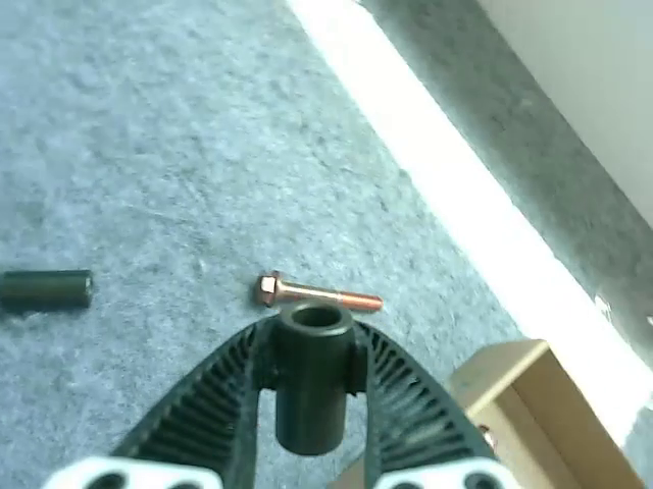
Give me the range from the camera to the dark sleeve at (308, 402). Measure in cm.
~11.9 centimeters

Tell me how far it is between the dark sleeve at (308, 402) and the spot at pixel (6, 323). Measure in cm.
~16.8 centimeters

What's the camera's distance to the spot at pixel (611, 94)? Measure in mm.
~366 millimeters

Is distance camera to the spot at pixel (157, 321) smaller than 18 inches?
yep

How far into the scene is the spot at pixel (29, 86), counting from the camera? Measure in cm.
~24.0 centimeters

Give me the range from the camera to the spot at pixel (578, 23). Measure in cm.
~35.5 centimeters

